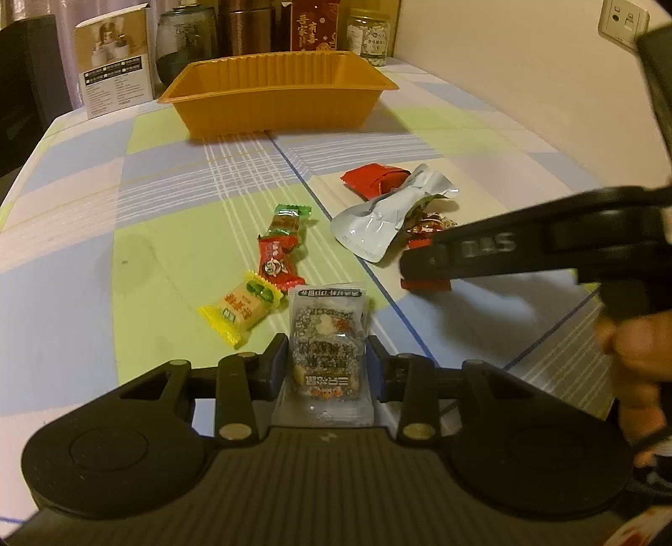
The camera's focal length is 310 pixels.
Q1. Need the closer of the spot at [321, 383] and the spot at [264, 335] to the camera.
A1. The spot at [321, 383].

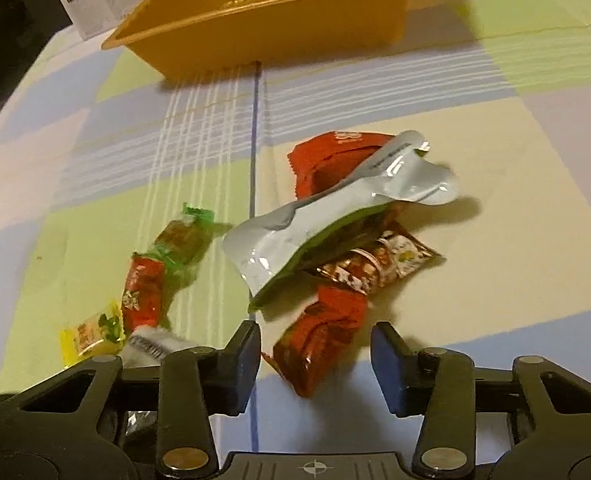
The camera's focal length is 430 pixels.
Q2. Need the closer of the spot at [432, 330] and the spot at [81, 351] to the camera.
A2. The spot at [432, 330].

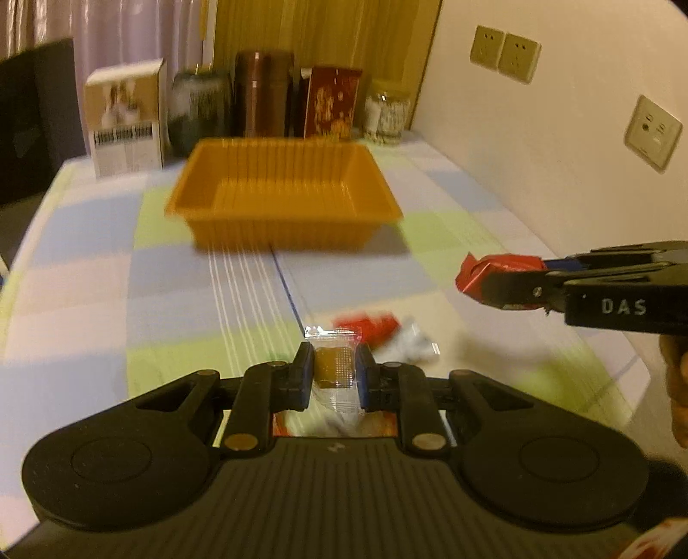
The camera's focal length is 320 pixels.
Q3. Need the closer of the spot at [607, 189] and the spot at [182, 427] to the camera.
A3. The spot at [182, 427].

